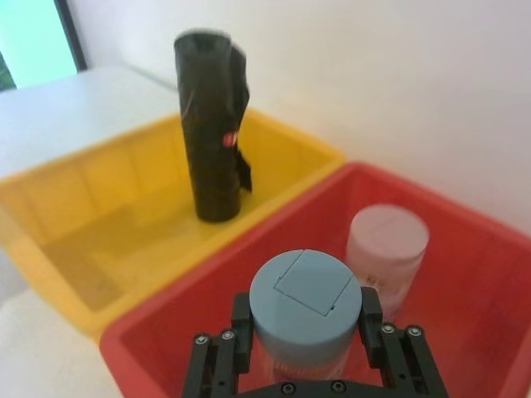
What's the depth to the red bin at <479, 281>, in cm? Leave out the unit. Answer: 28.3
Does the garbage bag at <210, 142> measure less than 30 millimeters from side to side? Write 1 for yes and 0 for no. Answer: 0
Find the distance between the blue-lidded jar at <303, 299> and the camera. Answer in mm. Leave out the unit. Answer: 160
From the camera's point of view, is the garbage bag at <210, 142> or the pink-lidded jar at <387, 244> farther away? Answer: garbage bag
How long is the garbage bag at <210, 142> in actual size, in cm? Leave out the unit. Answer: 16.2
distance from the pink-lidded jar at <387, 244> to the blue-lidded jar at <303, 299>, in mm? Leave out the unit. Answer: 90
